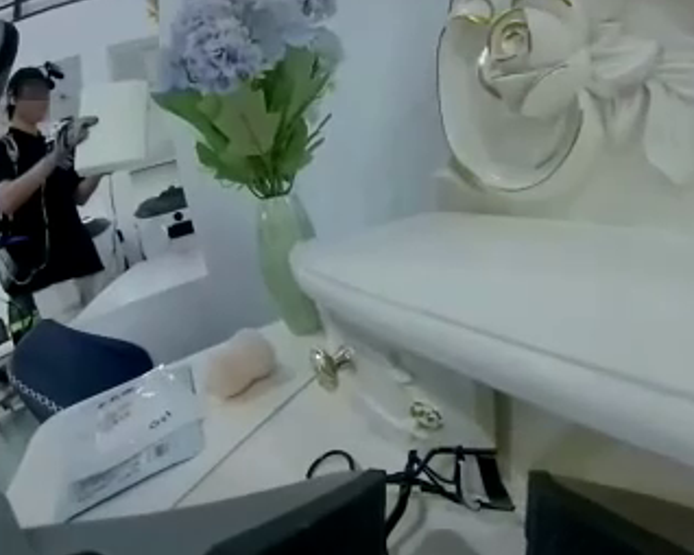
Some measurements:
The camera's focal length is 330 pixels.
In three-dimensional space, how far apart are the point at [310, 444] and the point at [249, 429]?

47 millimetres

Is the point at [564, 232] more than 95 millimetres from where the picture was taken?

yes

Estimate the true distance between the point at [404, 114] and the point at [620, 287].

301 millimetres

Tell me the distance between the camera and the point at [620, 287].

78 millimetres

